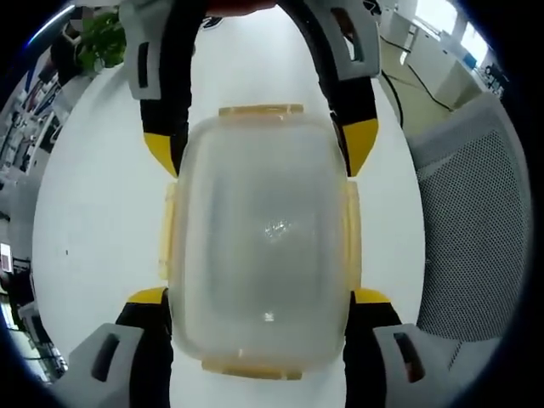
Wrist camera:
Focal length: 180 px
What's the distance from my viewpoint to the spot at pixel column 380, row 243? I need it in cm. Roughly 15.5 centimeters.
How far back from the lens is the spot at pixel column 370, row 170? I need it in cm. Around 17.7 centimeters.
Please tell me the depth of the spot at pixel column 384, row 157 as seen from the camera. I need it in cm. Roughly 17.9 centimeters from the viewpoint.
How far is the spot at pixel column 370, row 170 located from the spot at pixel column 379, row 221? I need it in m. Roughly 0.058 meters in a straight line.
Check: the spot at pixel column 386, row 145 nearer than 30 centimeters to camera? Yes
